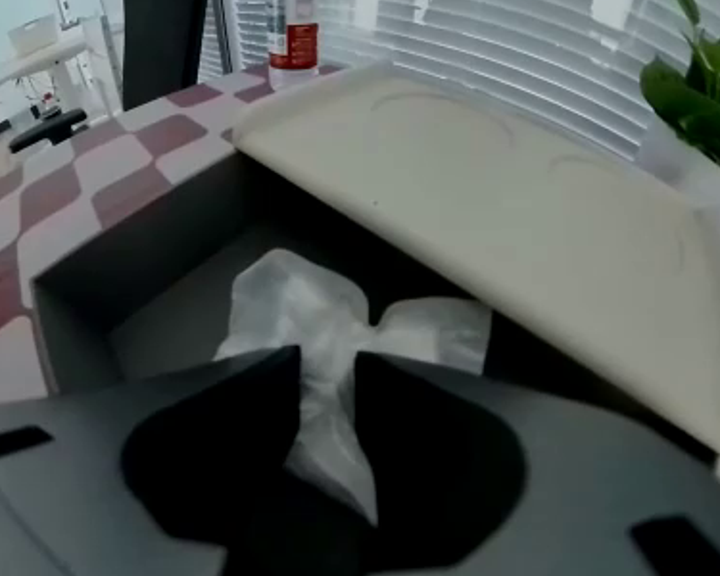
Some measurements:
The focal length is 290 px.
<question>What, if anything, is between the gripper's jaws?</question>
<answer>A crumpled, translucent whitish piece of thin material is between the jaws.</answer>
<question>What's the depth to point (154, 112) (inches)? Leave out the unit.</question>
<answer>10.4</answer>
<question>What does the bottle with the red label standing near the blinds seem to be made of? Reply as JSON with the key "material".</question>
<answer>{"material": "plastic"}</answer>
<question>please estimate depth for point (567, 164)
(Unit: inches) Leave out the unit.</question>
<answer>4.7</answer>
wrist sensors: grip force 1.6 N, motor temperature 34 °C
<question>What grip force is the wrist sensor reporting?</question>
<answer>1.6 N</answer>
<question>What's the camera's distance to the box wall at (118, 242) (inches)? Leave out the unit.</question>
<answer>4.1</answer>
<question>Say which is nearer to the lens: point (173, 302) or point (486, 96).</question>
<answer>point (173, 302)</answer>
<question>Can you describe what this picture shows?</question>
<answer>A gripper reaches into an open dark grey compartment beside a cream-coloured panel and a checkered surface, with window blinds and a green plant in the background.</answer>
